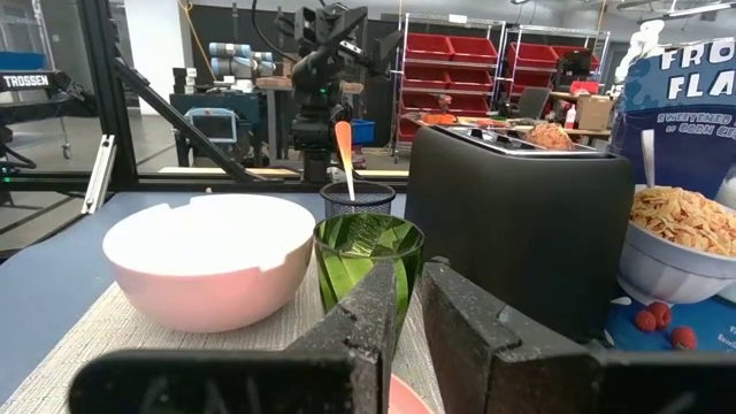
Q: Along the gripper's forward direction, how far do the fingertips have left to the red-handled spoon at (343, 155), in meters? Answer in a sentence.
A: The approach-axis offset between the TCP and the red-handled spoon at (343, 155) is 0.378 meters.
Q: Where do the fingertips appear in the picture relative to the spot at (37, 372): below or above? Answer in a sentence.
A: The fingertips appear above the spot at (37, 372) in the picture.
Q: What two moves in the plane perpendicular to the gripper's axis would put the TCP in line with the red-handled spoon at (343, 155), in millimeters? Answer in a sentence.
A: The sideways and vertical offset from the gripper's axis to the red-handled spoon at (343, 155) is 45 millimeters to the left and 48 millimeters down.
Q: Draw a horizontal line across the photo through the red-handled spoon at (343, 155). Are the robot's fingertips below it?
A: Yes.
